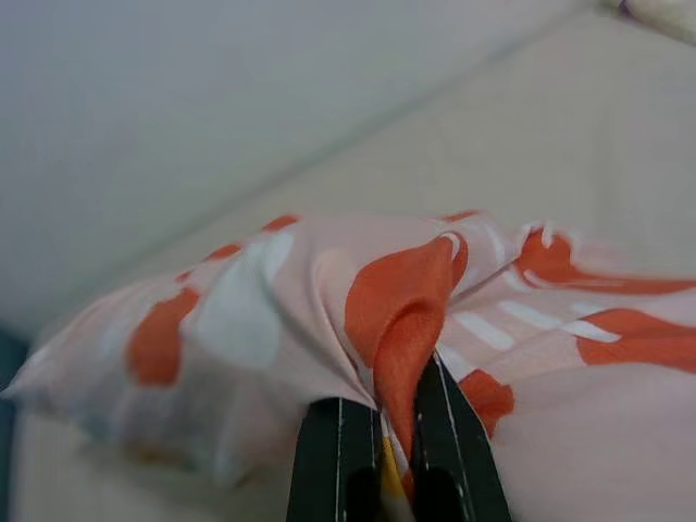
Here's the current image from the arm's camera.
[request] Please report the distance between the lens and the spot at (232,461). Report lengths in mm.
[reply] about 115 mm
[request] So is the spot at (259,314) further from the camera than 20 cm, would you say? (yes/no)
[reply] no
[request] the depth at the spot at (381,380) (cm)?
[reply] about 7.8 cm
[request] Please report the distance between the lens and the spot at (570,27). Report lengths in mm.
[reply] about 906 mm
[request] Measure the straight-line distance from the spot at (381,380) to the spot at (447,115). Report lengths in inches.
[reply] about 35.5 in
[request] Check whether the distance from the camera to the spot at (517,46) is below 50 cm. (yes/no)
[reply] no
